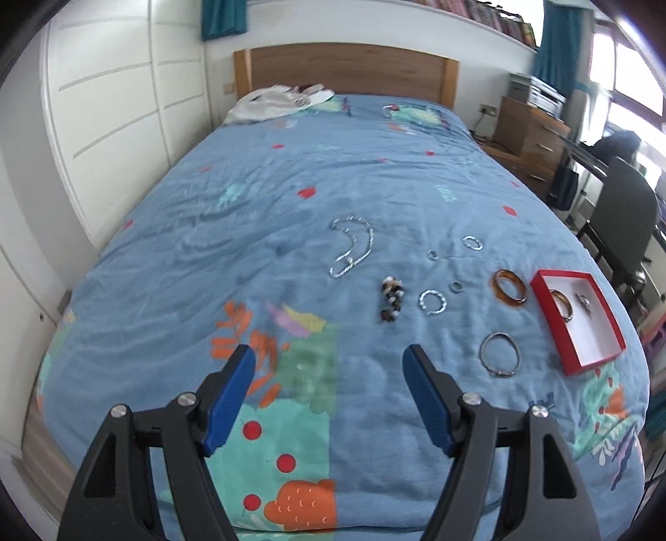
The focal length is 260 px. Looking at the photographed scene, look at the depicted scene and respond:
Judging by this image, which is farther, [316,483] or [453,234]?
[453,234]

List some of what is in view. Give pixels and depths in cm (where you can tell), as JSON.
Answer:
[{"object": "textured silver ring", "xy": [432, 300]}, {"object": "blue patterned duvet", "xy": [232, 232], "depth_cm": 45.3}, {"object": "silver chain necklace", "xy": [356, 247]}, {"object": "thin silver bangle", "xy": [499, 355]}]

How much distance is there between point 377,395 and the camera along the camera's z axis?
0.268 m

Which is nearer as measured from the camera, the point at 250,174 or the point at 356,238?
the point at 356,238

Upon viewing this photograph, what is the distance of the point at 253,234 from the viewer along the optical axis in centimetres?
44.3

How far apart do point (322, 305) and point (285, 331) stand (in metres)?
0.062

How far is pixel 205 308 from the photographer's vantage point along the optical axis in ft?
1.126

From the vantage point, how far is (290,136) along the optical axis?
889 mm

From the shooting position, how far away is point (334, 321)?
0.331 metres

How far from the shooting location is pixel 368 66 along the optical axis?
1.262 meters

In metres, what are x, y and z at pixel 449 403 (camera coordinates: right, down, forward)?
(0.040, 0.041, 0.071)

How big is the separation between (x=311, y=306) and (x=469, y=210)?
18.06 inches

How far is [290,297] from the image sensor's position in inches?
13.91

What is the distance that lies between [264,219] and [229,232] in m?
0.072

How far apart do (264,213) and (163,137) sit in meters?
1.168

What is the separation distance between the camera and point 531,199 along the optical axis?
65.9cm

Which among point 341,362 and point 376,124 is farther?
point 376,124

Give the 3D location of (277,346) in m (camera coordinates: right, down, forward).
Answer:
(-0.065, 0.083, 0.308)
